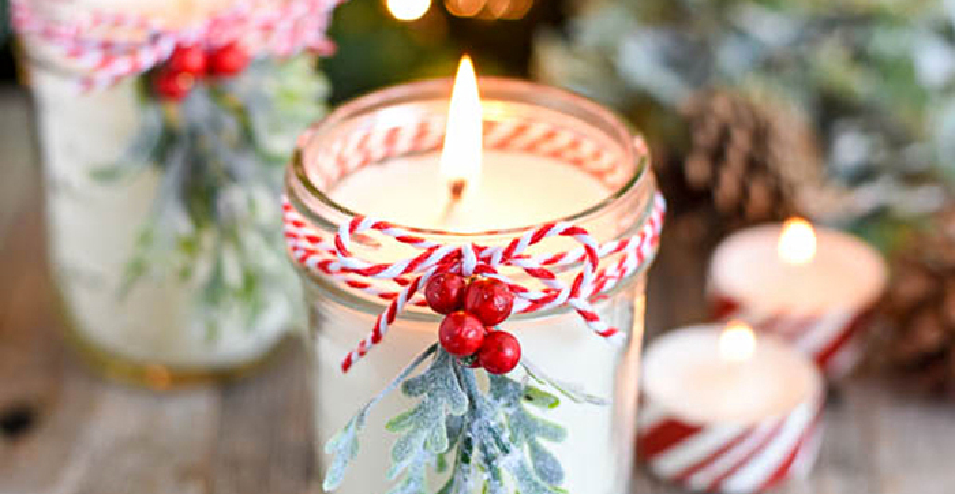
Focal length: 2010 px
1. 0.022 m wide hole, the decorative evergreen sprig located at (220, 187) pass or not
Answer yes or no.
No
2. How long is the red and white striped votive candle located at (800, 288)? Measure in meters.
Roughly 0.046 m at its longest.
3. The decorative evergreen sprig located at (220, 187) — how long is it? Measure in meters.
About 0.068 m.
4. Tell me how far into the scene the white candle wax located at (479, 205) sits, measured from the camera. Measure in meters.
The depth is 0.415 m.
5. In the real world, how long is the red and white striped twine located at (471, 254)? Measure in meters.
0.072 m end to end.
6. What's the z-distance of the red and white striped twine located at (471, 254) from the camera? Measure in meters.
0.374 m or so.
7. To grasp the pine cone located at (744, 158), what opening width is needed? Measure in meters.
roughly 0.045 m
